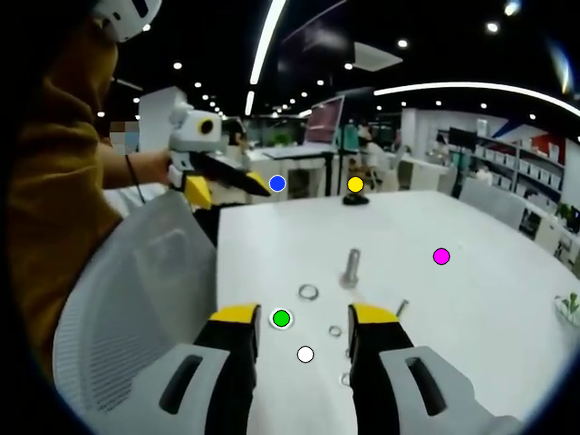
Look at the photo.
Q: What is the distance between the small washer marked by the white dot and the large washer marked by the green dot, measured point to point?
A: Around 68 millimetres
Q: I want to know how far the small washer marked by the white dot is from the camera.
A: Around 195 millimetres
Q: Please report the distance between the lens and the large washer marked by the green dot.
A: Around 249 millimetres
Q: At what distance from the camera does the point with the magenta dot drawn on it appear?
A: Around 366 millimetres
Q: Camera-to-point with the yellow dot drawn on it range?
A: Around 2196 millimetres
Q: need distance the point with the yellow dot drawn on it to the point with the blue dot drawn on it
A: Around 919 millimetres
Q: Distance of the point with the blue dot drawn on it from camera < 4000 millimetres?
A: Yes
